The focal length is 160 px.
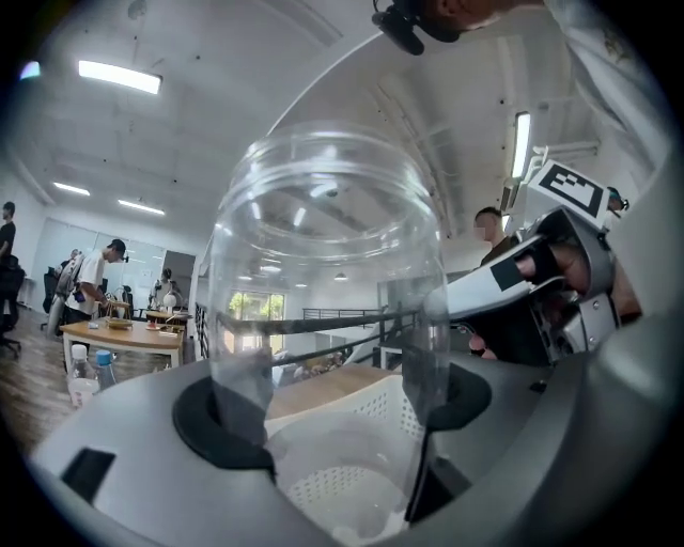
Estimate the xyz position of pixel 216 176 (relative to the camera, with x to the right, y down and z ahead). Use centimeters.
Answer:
(-254.9, -193.2, 255.1)

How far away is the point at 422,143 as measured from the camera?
185.9 centimetres

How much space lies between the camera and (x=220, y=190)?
2933 mm

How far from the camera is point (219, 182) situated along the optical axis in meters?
2.695

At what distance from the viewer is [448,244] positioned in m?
4.934

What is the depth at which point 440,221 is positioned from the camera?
4.020m

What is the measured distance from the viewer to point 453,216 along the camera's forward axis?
3.728 m

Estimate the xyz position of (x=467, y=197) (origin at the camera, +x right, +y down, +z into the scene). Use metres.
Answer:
(2.861, -1.661, 2.899)

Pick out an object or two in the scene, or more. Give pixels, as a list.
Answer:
- cup (326, 267)

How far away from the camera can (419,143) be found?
1865 millimetres

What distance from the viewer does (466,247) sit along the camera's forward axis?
4.597m
